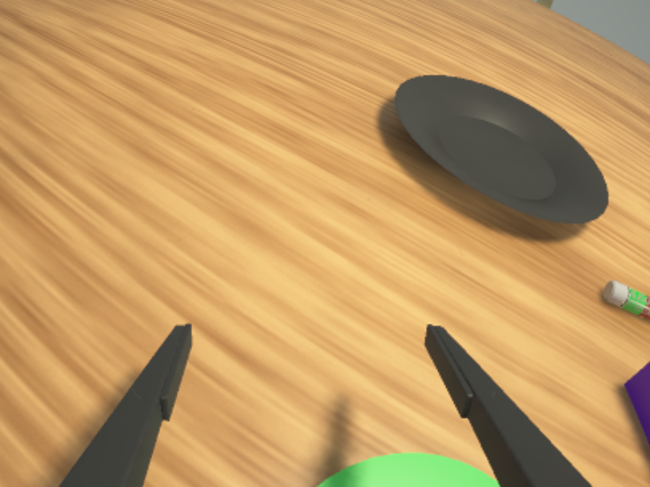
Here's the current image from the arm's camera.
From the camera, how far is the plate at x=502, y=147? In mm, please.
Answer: 297
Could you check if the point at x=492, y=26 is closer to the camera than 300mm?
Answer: No.
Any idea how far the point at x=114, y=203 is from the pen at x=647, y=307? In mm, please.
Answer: 255
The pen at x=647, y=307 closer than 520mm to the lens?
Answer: Yes.
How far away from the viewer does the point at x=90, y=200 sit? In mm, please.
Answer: 186
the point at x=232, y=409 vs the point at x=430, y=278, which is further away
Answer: point at x=430, y=278
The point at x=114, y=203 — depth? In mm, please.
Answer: 188
